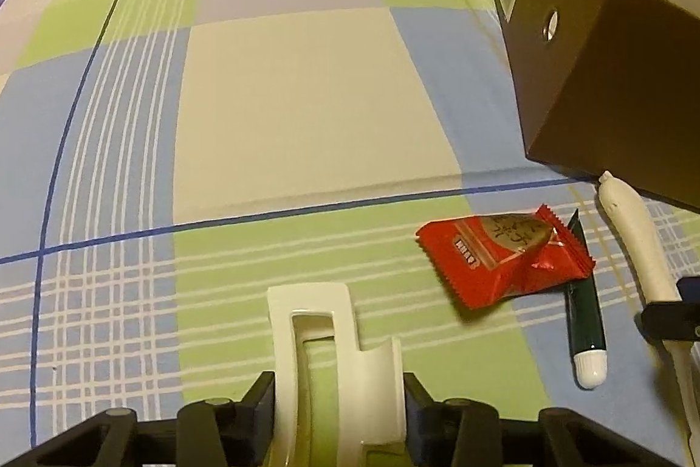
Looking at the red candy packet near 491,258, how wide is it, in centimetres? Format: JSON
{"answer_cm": 3.6}
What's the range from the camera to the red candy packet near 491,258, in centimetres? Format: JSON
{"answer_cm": 18.0}
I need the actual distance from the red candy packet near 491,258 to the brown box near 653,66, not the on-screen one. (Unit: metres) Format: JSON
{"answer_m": 0.122}
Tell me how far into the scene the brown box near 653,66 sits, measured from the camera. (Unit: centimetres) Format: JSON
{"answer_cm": 15.6}
